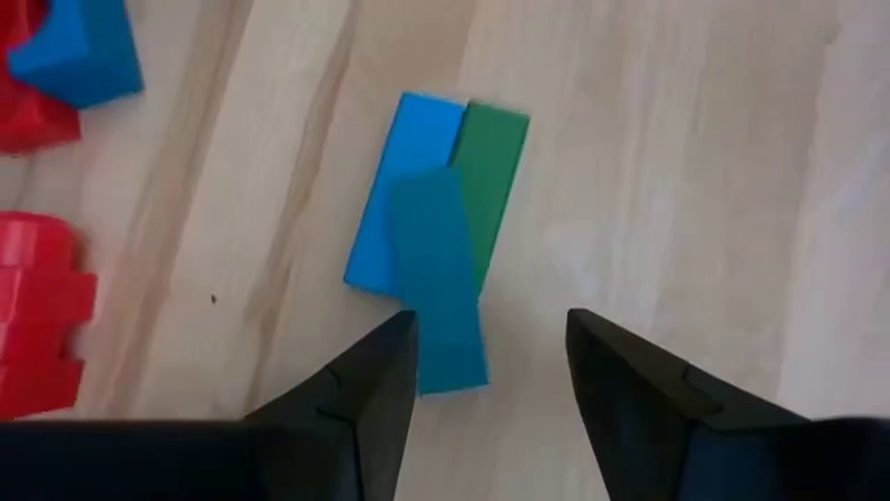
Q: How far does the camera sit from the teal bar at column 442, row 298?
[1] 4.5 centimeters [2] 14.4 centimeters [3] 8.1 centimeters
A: 2
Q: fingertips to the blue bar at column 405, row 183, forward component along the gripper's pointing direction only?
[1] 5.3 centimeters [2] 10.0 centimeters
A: 1
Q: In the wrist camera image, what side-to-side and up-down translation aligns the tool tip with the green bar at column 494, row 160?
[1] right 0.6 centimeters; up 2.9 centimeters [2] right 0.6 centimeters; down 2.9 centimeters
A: 1
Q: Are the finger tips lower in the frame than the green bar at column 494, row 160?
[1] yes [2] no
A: 1
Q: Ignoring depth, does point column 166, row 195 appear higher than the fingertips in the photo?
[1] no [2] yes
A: 2
